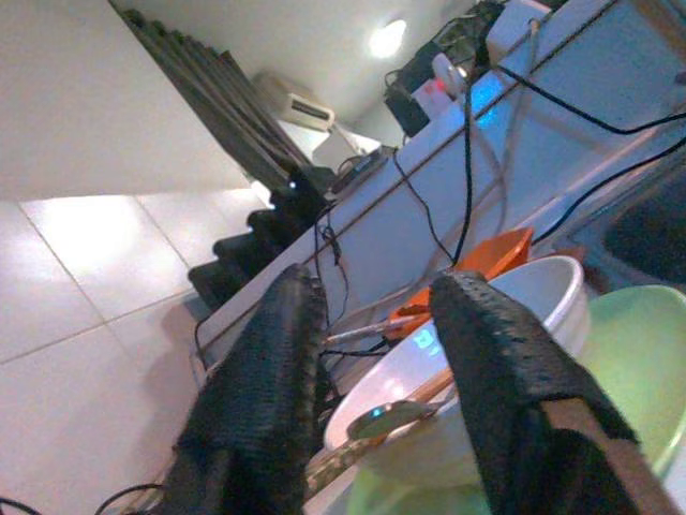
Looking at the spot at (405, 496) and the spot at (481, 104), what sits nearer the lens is the spot at (405, 496).
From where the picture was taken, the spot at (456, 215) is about 626mm away.
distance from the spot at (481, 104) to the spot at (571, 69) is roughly 116mm
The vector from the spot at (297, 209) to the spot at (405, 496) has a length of 602mm.
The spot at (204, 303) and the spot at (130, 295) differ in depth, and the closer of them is the spot at (130, 295).
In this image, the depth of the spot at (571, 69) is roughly 555mm.
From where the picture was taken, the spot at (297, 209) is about 775mm away.
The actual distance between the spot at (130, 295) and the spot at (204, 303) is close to 164mm.
